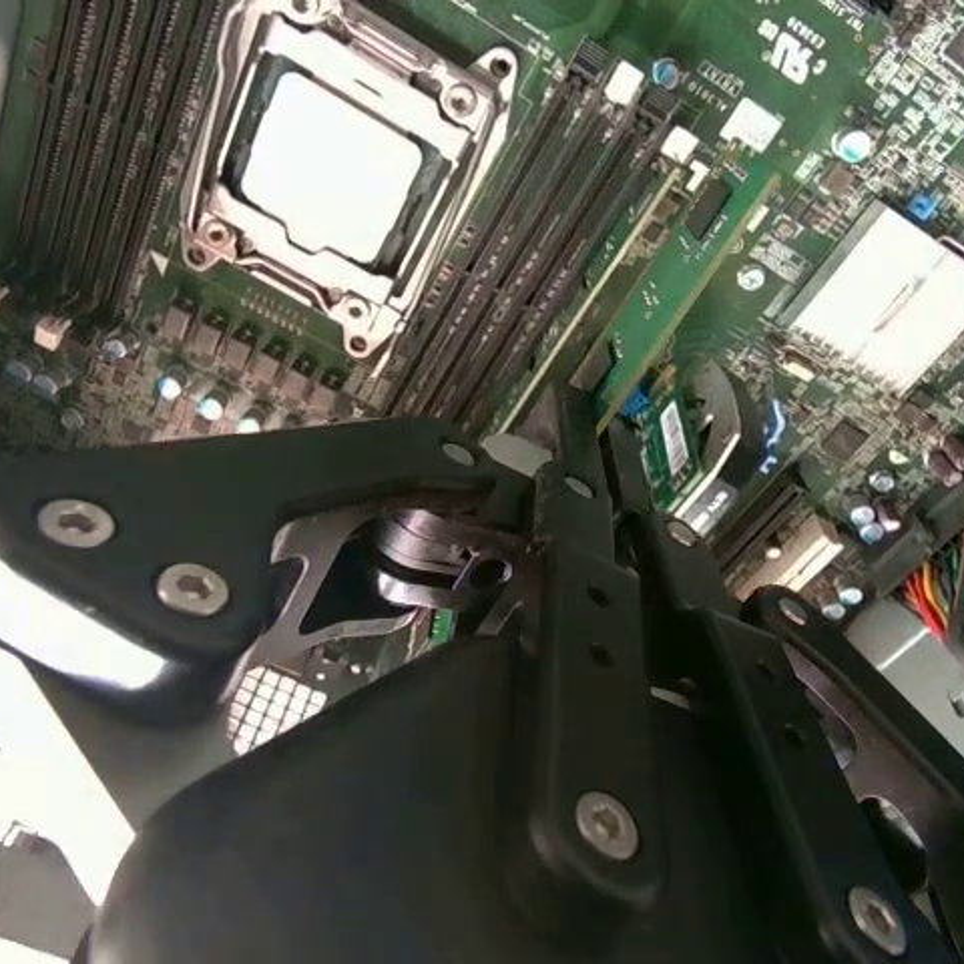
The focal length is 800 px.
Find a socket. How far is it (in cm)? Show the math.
Position in the image: (330, 161)
Endpoints: (199, 131), (466, 213)
Span in pixels = sqrt((466 - 199)^2 + (213 - 131)^2) = 279 px
Real span: about 7.8 cm
Distance = focal length * real span / span in pixels = 800 * 7.8 / 279 = 22.4 cm
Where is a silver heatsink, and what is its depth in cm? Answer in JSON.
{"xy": [880, 290], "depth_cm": 22.6}
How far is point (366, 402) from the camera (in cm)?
27.0
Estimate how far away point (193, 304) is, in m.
0.26
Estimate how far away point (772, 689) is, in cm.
9.2
